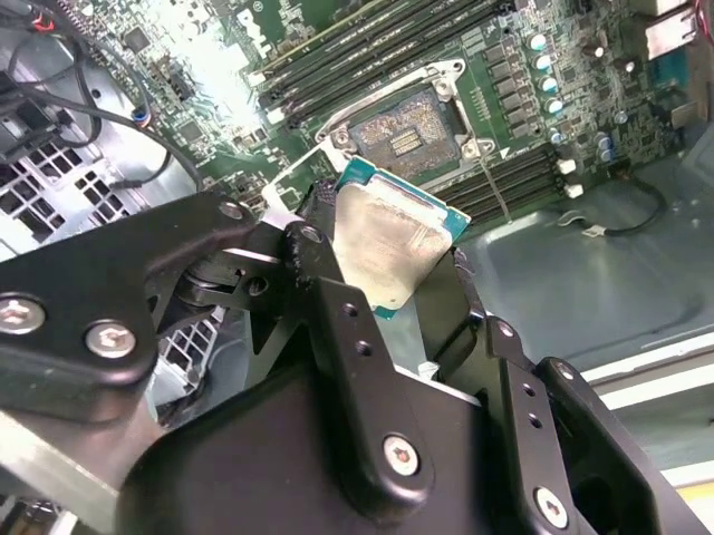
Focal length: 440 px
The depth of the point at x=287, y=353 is 3.7 in.
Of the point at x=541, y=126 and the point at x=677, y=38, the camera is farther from the point at x=541, y=126.
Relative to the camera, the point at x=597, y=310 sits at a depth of 9.4 in.
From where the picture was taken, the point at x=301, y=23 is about 10.0 in away.
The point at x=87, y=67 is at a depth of 10.9 in.
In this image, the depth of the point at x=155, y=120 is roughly 11.3 in.
